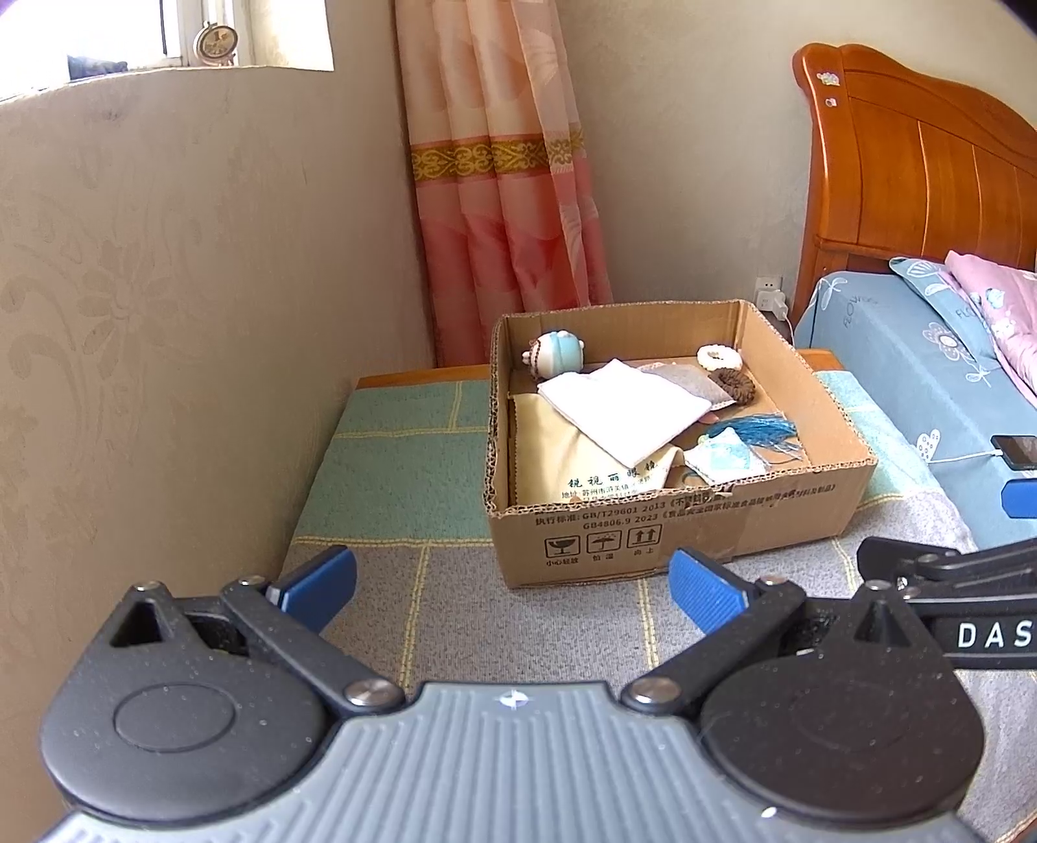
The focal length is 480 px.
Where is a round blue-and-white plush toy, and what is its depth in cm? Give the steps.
Pixel: (556, 352)
Opposite edges: (523, 361), (583, 347)
Size in pixels = √((583 - 523)² + (361 - 347)²) = 62 px
Actual size ≈ 5.7 cm
Distance from the camera = focal length × actual size / size in pixels = 480 × 5.7 / 62 = 44.1 cm
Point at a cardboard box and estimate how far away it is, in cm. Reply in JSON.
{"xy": [804, 502], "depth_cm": 25.9}
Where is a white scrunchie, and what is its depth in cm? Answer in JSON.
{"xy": [714, 358], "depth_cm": 45.4}
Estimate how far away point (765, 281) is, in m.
1.199
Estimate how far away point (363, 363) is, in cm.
55.5
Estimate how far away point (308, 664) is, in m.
0.065
